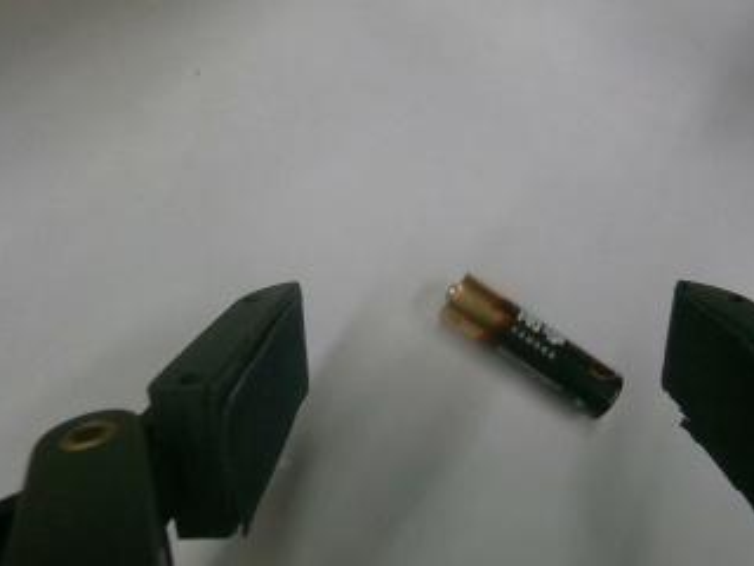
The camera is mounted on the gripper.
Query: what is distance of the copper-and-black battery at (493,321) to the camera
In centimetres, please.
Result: 13 cm
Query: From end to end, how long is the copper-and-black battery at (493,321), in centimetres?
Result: 5 cm
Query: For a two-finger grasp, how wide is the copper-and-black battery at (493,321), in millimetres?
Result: 13 mm
